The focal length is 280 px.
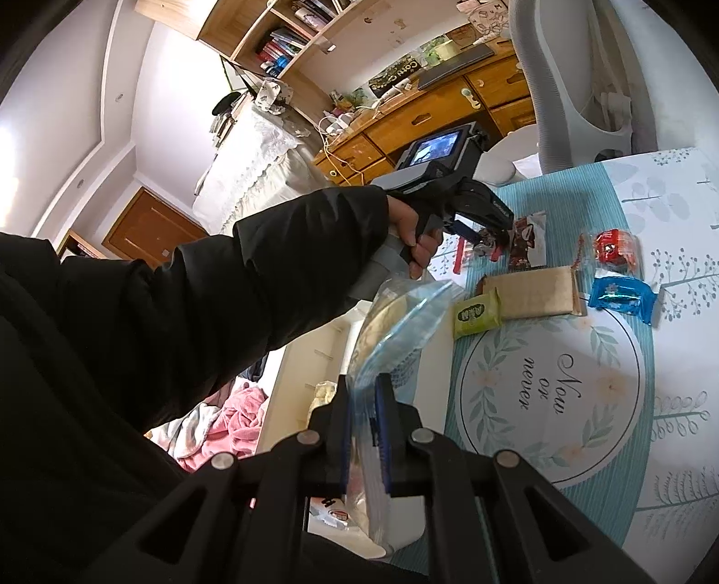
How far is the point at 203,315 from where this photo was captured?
191 mm

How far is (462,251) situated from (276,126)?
4.299 feet

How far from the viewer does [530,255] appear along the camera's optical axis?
0.926ft

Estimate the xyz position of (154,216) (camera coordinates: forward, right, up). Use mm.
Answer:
(2646, -2493, 966)

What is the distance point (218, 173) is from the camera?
5.509 ft

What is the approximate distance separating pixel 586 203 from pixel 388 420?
1.215 ft

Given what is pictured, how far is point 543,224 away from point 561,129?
7.23 inches

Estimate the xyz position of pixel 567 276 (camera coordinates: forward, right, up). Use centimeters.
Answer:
(23.2, 21.7, 1.9)

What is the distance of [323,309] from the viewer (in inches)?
9.21

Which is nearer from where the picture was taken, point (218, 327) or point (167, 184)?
point (218, 327)

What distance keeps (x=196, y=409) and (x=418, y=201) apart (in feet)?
3.879

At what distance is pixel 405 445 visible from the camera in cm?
7.1

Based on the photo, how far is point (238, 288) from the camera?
0.205 metres

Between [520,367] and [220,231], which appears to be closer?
[520,367]

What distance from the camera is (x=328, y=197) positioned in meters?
0.224

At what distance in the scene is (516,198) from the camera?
35.2 centimetres

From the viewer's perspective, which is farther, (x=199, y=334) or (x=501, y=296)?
(x=501, y=296)
